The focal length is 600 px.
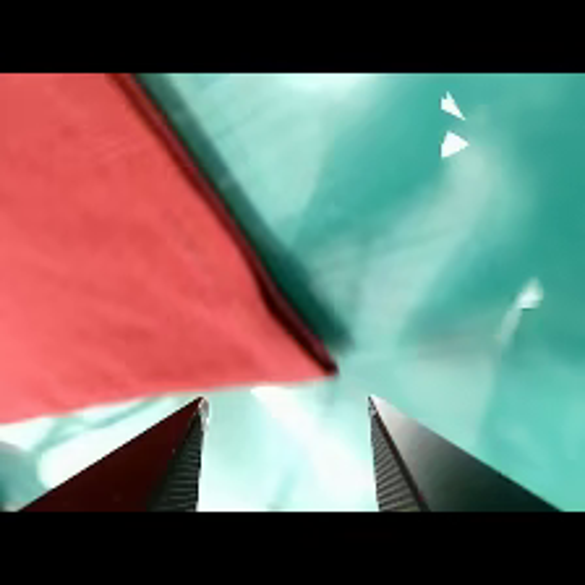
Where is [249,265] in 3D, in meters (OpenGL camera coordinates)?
(-0.001, 0.017, -0.169)

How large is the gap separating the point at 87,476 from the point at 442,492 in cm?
7.2

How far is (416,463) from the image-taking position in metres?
0.138

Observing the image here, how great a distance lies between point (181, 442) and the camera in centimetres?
13.7

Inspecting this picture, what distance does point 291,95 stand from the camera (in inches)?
5.29

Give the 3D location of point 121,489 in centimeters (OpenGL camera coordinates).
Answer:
(-2.4, -3.0, -11.0)

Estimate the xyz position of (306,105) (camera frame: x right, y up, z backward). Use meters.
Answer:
(0.012, 0.049, -0.135)

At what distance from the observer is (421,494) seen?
136 millimetres

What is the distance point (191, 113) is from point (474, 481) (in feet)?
0.346

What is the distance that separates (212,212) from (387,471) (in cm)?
8.3

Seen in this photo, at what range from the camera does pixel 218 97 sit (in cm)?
14.2

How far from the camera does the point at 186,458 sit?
0.144 m

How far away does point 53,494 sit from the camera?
108 mm

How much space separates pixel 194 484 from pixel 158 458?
0.113ft

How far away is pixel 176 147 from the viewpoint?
153 millimetres

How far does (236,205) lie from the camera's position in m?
0.161
